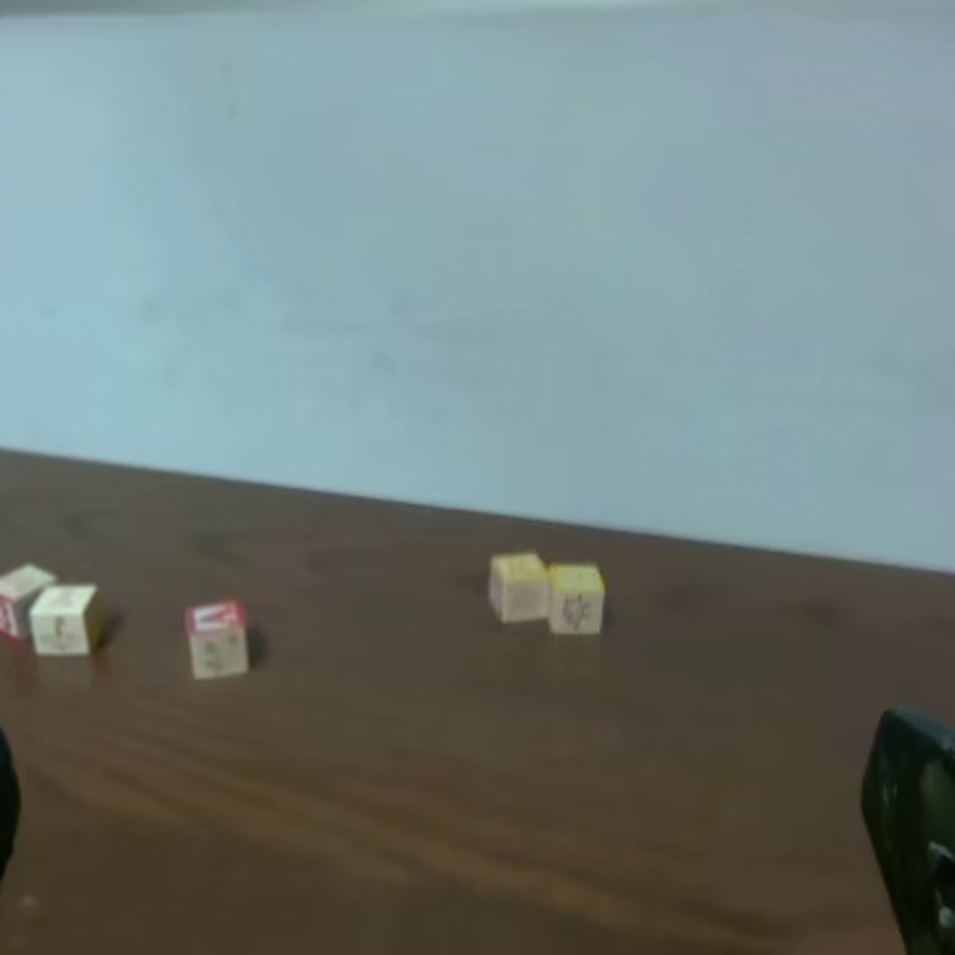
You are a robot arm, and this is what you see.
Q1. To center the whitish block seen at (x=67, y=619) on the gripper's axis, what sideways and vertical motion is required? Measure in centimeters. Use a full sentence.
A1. The alignment correction needed for the whitish block seen at (x=67, y=619) in the gripper's own frame is 19.9 centimeters to the left and 20.0 centimeters down.

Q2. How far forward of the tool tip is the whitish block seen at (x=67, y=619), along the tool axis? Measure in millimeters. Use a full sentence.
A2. The gripper's remaining advance to be level with the whitish block seen at (x=67, y=619) is 327 millimeters.

